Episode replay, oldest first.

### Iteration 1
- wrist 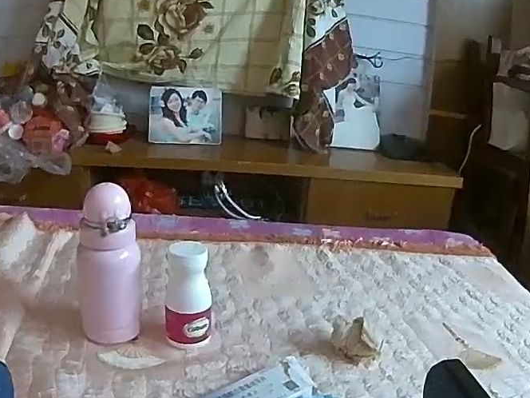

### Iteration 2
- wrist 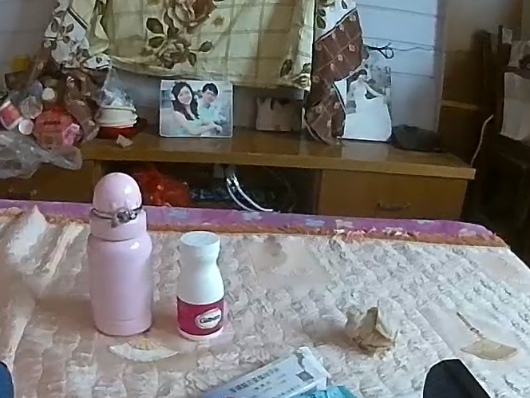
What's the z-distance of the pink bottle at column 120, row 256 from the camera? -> Roughly 47.8 cm.
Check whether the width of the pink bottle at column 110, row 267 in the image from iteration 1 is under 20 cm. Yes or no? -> yes
